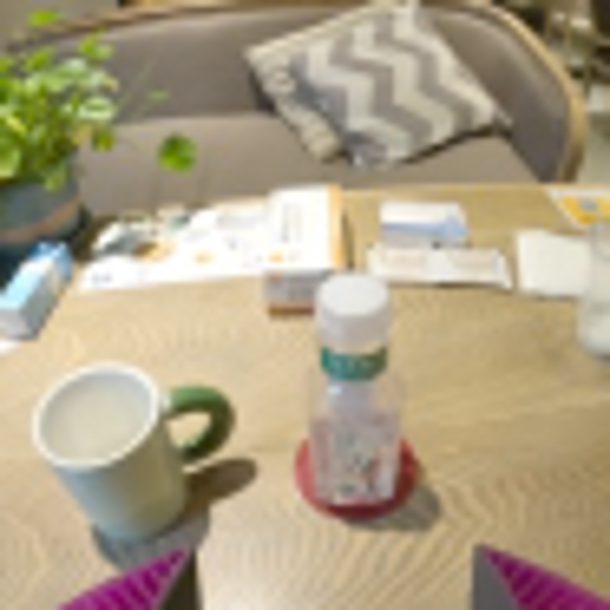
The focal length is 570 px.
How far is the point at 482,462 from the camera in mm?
398

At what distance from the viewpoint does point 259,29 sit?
1413mm

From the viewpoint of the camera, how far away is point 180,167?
656 millimetres

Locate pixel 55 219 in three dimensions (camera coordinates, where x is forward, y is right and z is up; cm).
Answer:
(62.0, -29.1, 10.2)

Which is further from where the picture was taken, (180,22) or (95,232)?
(180,22)

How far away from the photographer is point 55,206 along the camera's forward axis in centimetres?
61.3

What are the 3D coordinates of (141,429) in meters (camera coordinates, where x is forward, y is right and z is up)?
(0.372, -0.112, -0.083)

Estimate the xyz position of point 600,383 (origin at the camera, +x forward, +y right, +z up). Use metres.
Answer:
(0.448, 0.256, -0.066)

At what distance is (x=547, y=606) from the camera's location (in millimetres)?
107

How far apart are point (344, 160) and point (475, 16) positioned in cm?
58.8

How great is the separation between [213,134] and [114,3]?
2435 millimetres

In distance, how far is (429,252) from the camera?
23.85 inches

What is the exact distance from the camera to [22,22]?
205.7 cm

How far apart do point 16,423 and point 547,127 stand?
46.32 inches

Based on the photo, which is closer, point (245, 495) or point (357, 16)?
point (245, 495)

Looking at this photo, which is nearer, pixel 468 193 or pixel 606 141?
pixel 468 193

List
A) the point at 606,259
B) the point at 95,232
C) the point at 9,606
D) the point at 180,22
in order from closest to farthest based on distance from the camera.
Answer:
the point at 9,606 → the point at 606,259 → the point at 95,232 → the point at 180,22

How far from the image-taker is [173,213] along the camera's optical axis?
2.325 ft

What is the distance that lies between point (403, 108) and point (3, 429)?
109.0cm

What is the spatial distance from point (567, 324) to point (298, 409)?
272 mm

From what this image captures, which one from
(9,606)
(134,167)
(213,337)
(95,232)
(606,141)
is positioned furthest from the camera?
(606,141)

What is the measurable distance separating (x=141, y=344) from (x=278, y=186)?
0.726 metres

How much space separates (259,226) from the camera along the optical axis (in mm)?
673
